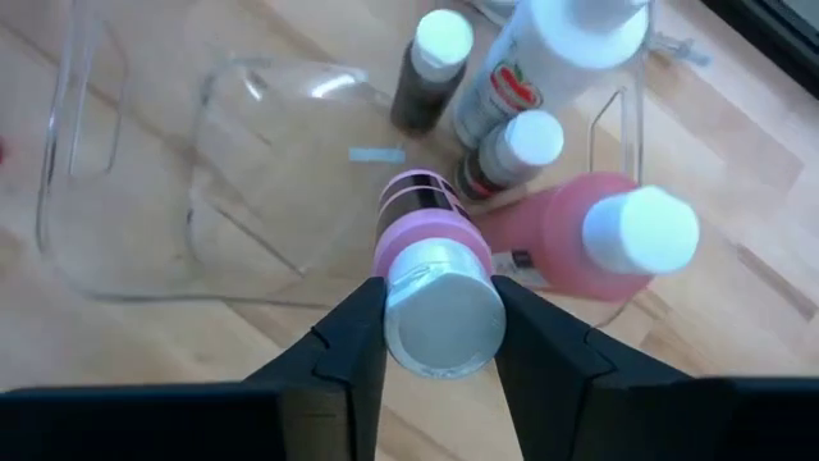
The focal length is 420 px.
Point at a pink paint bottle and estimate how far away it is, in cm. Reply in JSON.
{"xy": [602, 232], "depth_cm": 13.2}
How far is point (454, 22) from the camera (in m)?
0.194
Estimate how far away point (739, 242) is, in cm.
31.9
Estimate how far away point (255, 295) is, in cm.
27.2
